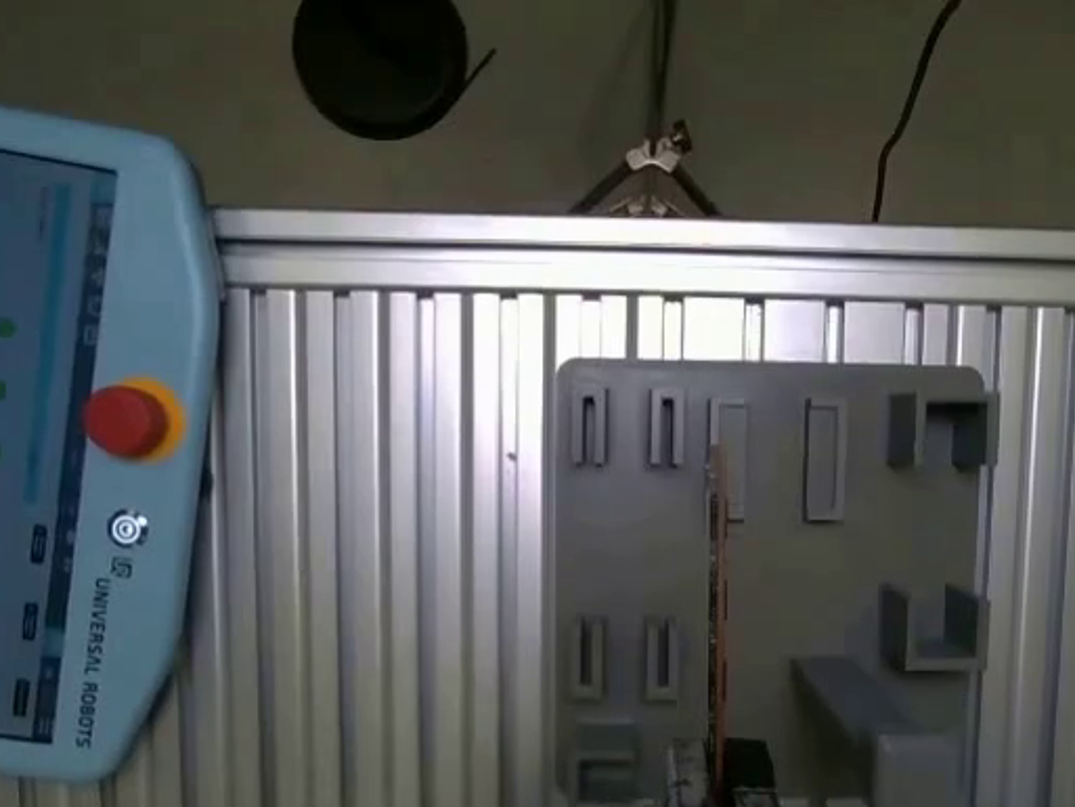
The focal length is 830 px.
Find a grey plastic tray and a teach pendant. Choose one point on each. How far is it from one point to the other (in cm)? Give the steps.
Grey plastic tray: pixel (768, 692), depth ≈ 41.0 cm
Teach pendant: pixel (70, 443), depth ≈ 36.5 cm
Gap in the image plane ≈ 33.9 cm
Depth gap = 41.0 - 36.5 = 4.5 cm
Straight-line distance = √(gap in the image plane² + depth gap²) = √(33.9² + 4.5²) = 34.2 cm
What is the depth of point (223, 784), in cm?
41.0
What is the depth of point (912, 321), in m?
0.407
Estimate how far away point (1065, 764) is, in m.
0.425
